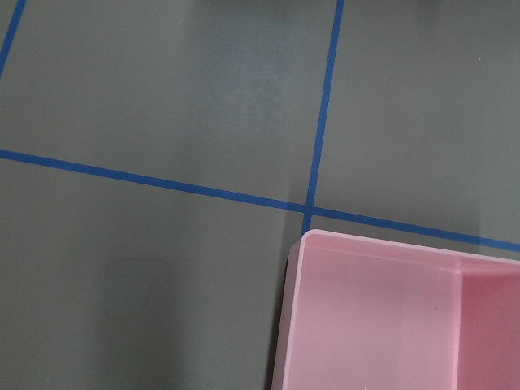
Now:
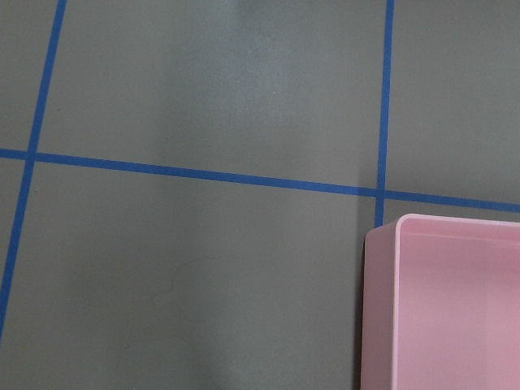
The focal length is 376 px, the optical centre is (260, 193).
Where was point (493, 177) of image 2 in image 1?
[419, 203]
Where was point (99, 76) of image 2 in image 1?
[48, 78]
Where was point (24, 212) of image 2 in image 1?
out of view
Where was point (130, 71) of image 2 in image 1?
[78, 76]
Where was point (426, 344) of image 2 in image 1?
[340, 359]
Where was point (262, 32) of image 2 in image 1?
[210, 48]
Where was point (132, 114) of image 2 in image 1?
[75, 116]
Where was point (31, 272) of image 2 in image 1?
out of view
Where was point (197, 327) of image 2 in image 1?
[116, 326]
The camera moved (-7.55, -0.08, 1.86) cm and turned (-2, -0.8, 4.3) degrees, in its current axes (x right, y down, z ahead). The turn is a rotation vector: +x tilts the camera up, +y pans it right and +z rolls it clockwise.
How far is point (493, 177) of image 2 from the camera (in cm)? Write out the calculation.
Match in image 1: (419, 203)
Lens distortion: small
Without the rotation = (419, 203) rotated by (2, 0.8, -4.3) degrees = (425, 178)
Parallax in x = 425 − 493 = -68 px
Pixels from centre = 425 − 260 = 165 px
Depth = (focal length × move right − pixels from centre × move ahead) ÷ parallax = (376 × (-7.55) − 165 × 1.86) ÷ (-68) = (-2838.8 − 306.9) ÷ (-68) = -3145.7 ÷ (-68) = 46.3 cm
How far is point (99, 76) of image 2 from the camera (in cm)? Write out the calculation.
Match in image 1: (48, 78)
Lens distortion: small
Without the rotation = (48, 78) rotated by (2, 0.8, -4.3) degrees = (44, 81)
Parallax in x = 44 − 99 = -55 px
Pixels from centre = 44 − 260 = -216 px
Depth = (focal length × move right − pixels from centre × move ahead) ÷ parallax = (376 × (-7.55) − (-216) × 1.86) ÷ (-55) = (-2838.8 − (-401.76)) ÷ (-55) = -2437.04 ÷ (-55) = 44.3 cm
